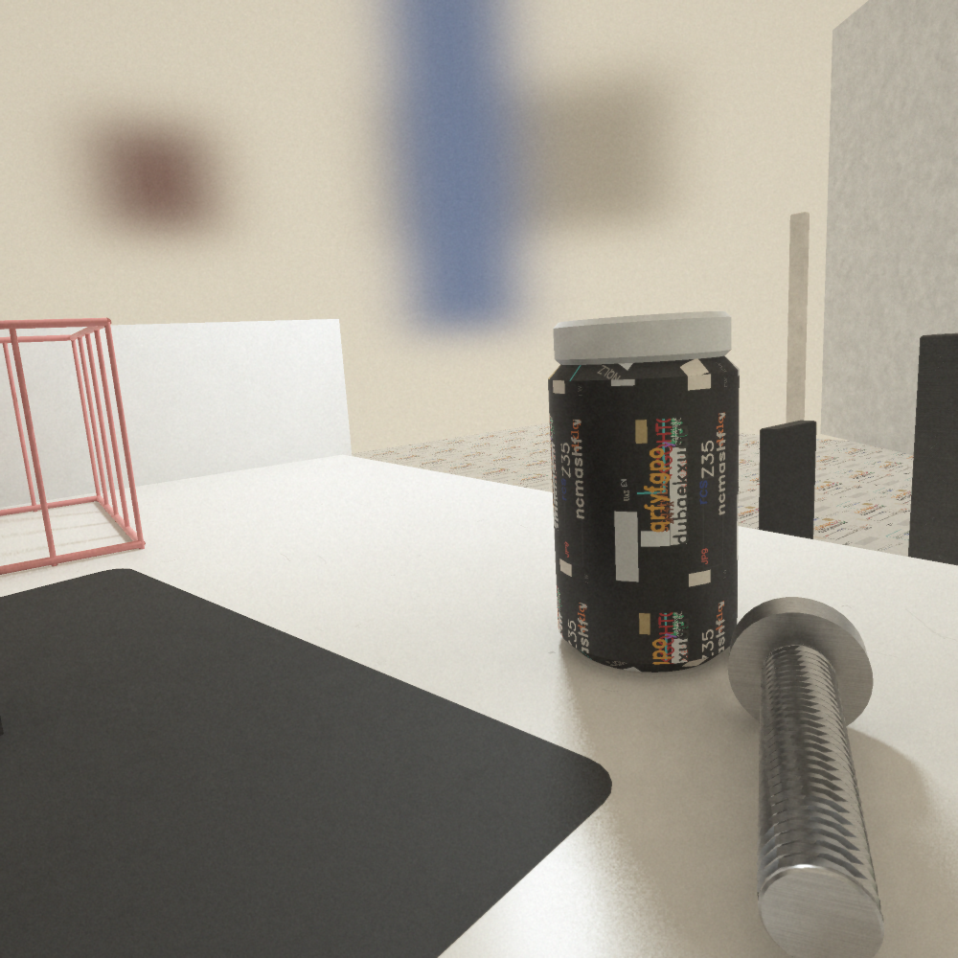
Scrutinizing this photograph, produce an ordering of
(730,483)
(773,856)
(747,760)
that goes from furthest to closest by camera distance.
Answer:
(730,483), (747,760), (773,856)

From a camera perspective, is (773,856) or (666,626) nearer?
(773,856)

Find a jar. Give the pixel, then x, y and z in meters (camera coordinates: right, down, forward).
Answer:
(646,488), at (0.055, 0.003, 0.231)

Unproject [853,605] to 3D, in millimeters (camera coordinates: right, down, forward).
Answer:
(158, 54, 297)

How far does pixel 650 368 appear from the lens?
22.6cm

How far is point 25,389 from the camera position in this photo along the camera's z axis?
1.357 ft

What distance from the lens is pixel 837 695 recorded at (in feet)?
0.597

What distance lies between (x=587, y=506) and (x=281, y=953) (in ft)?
0.503

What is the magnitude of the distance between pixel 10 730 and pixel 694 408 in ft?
0.823

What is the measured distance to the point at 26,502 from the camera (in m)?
0.649

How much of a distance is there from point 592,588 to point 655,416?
65 mm

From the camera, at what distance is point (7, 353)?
582mm

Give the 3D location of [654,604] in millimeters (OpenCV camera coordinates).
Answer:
(60, 43, 238)

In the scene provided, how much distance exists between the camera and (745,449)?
4.328 meters

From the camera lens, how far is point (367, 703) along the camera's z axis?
0.239 metres

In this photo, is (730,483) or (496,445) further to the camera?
(496,445)

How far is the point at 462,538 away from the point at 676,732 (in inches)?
9.50

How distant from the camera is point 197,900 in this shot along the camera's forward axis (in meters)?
0.156
